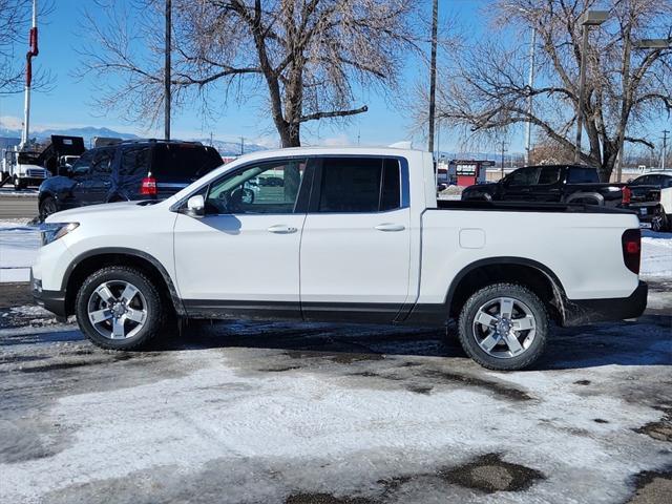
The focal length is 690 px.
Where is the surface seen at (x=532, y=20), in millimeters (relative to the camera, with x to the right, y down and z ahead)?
(6590, -7750, 23016)

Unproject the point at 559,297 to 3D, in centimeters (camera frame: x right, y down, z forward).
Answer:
(192, 39, 591)

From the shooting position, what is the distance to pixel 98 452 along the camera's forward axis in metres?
4.09

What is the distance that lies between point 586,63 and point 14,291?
1813cm

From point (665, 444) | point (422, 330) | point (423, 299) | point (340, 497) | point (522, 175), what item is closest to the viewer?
point (340, 497)

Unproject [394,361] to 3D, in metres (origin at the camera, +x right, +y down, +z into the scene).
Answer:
(0.53, 0.99, 6.22)

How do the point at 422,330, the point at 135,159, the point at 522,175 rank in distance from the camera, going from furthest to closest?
the point at 522,175 > the point at 135,159 > the point at 422,330

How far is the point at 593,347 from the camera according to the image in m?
6.98

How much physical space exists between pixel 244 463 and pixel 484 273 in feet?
9.72

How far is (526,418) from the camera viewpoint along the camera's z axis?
4812 mm

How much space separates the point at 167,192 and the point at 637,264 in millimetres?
7282

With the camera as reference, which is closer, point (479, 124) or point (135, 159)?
point (135, 159)

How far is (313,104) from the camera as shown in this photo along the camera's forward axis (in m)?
15.5

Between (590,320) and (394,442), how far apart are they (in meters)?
2.46

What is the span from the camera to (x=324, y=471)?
3.89 meters

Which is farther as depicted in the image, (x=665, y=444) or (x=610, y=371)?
(x=610, y=371)

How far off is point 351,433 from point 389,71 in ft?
38.6

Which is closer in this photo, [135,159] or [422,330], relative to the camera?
[422,330]

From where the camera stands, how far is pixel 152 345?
6.46 metres

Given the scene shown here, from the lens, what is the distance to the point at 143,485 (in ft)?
12.0

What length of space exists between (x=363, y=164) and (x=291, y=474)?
3028 mm

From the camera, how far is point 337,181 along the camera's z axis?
6.04 m

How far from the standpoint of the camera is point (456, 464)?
159 inches
